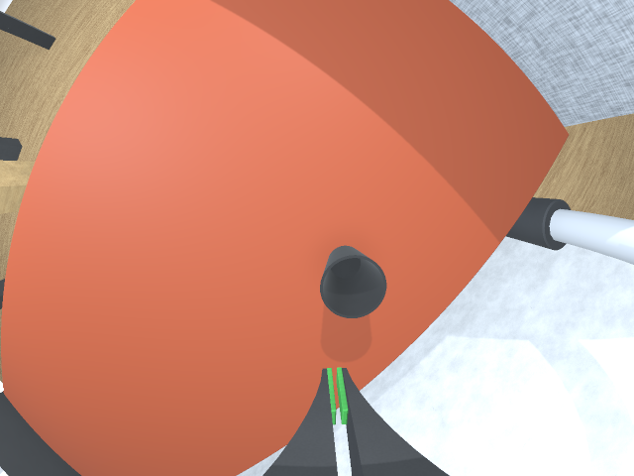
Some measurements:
Vertical offset of pixel (327, 30) w.r.t. gripper axis, tool frame. Use mm.

332 up

how much further forward from the fingertips to the cup
Use mm.

241

Right or left: which way to slide the gripper toward pixel (388, 135)?

right

Which way is the cup from the gripper, left or right?

right

